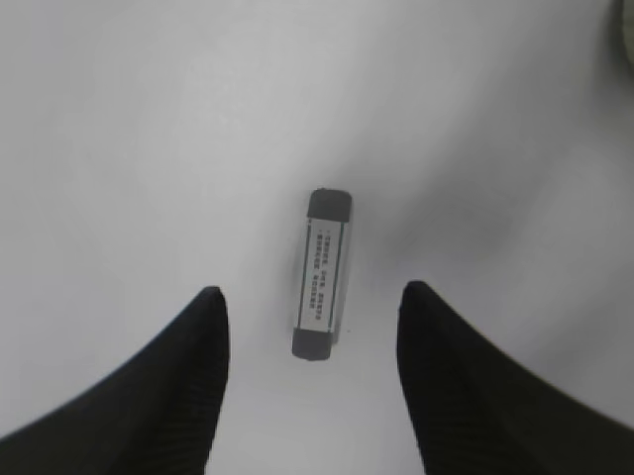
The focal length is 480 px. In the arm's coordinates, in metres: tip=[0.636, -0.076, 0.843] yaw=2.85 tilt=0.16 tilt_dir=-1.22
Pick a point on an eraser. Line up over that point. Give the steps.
Eraser: at (324, 272)
Going straight down, the gripper lands at: (326, 241)
Error right in the picture: about -0.001 m
Error up in the picture: about -0.012 m
Picture right, in the arm's axes = (cos(yaw), sin(yaw)) = (cos(2.85), sin(2.85)) = (-0.958, 0.287)
Picture up, in the arm's axes = (-sin(yaw), cos(yaw)) = (-0.287, -0.958)
Move = error right * picture right + error up * picture up = -0.001 * (-0.958, 0.287) + (-0.012) * (-0.287, -0.958) = (0.004, 0.011) m
Goal = tip + move = (0.636, -0.076) + (0.004, 0.011) = (0.640, -0.065) m
Length of the move = sqrt(0.004^2 + 0.011^2) = 0.012 m
Lined up before the move (within 0.02 m)? 0.012 < 0.02, so yes
